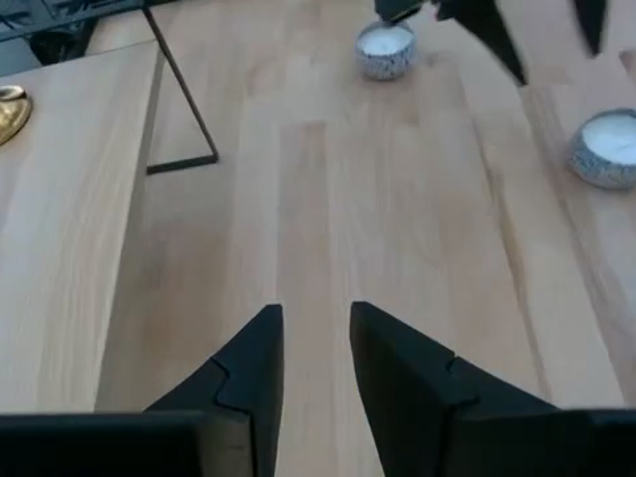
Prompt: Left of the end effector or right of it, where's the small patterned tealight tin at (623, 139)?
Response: right

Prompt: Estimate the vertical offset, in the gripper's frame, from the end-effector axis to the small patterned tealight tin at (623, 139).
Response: up by 1.8cm

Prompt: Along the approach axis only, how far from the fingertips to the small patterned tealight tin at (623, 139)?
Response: 24.1cm

